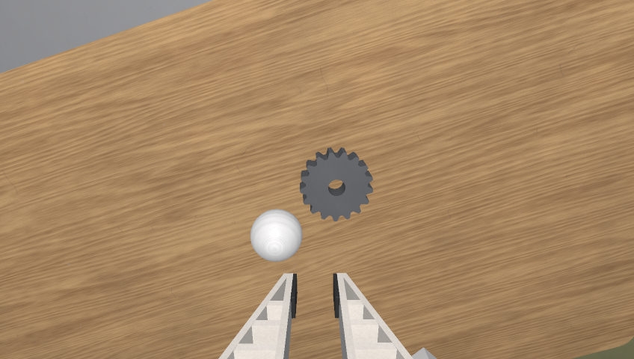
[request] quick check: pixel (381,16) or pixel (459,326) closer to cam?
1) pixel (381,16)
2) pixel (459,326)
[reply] 1)
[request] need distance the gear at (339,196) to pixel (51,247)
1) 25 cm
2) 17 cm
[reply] 1)
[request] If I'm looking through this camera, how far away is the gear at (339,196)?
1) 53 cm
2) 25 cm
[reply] 2)
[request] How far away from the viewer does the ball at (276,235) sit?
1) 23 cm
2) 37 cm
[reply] 1)
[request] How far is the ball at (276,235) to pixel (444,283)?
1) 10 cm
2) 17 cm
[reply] 2)
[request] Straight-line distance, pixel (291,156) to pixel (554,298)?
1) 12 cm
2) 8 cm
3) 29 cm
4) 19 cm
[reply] 3)
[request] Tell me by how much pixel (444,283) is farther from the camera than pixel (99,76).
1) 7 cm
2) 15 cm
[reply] 1)
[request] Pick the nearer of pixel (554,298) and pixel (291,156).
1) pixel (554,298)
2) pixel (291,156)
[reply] 2)
